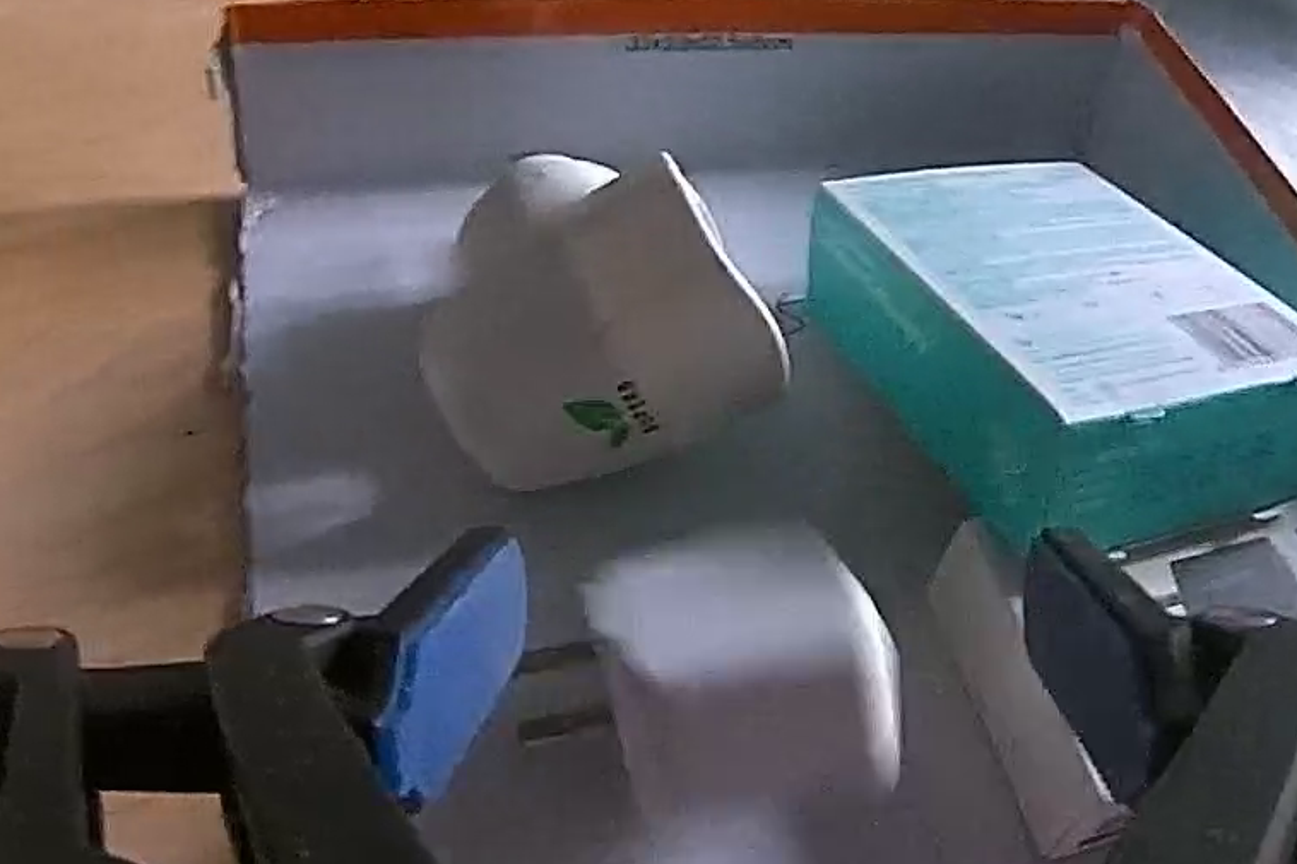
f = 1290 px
The bandage box near (1075, 337) — how wide is it in reality? I need it in centimeters.
=> 11 cm.
Could you work out the distance between the orange-rimmed box near (1196, 168) and the bandage box near (1075, 337)? I need it in centimeters.
=> 10 cm.
Estimate depth: the orange-rimmed box near (1196, 168). I need it in centimeters.
=> 29 cm.
